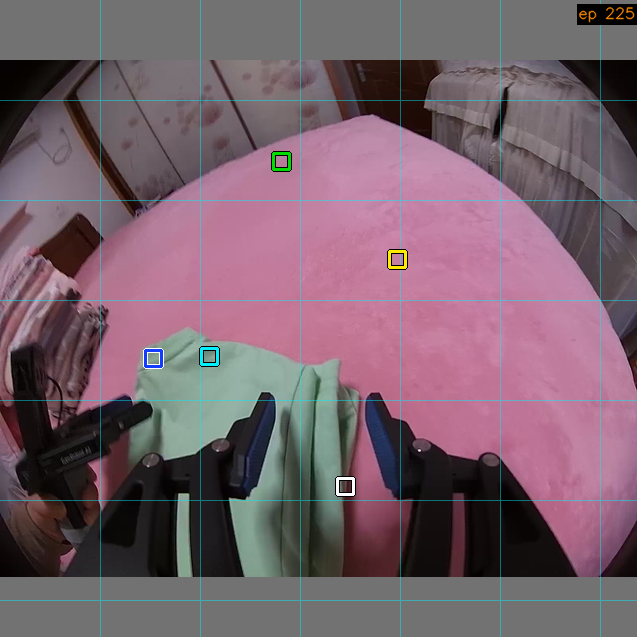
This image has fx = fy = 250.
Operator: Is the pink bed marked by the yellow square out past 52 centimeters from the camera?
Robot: nope
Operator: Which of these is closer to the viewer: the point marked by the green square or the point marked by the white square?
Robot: the point marked by the white square
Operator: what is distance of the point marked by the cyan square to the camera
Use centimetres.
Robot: 19.0 centimeters
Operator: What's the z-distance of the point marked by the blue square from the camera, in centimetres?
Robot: 19.9 centimeters
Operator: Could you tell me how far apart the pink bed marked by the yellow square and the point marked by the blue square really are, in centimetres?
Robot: 25.7 centimeters
